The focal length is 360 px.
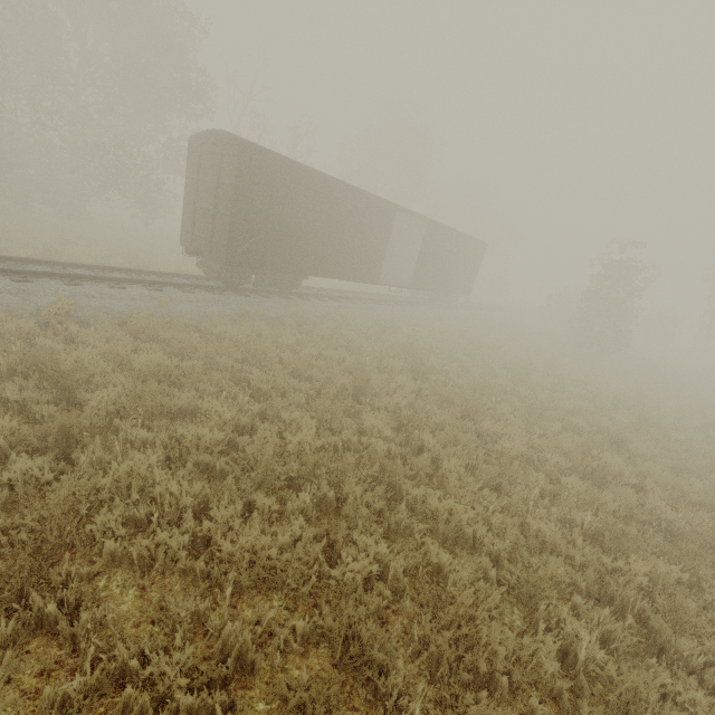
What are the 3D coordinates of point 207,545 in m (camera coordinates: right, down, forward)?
(-1.65, 2.06, 3.92)

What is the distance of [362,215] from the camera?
14883mm

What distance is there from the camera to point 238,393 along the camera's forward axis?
282 inches

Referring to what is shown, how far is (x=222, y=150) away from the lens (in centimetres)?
1099

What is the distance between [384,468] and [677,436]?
10.3 metres

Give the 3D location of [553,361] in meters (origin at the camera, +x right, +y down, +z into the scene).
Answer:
(9.72, 0.19, 17.72)

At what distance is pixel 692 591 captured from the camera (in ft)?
15.9

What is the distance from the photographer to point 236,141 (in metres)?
10.4

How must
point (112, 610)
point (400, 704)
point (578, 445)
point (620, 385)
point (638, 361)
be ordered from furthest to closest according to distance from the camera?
1. point (638, 361)
2. point (620, 385)
3. point (578, 445)
4. point (112, 610)
5. point (400, 704)

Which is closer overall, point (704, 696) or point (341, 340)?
point (704, 696)

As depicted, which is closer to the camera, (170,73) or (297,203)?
(297,203)

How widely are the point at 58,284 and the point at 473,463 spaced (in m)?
10.9

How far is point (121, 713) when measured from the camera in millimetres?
2471

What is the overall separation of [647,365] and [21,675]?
95.9 ft

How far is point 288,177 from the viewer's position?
11875 millimetres

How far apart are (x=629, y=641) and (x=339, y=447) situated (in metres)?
4.16

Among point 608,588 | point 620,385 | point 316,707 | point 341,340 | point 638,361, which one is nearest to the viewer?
point 316,707

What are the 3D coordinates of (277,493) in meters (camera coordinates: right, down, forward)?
(-1.12, 1.90, 5.00)

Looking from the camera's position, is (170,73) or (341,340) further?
(170,73)

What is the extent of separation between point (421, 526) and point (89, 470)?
4112 millimetres

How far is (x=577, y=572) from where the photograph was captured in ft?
15.1

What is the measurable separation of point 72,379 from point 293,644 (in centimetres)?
498
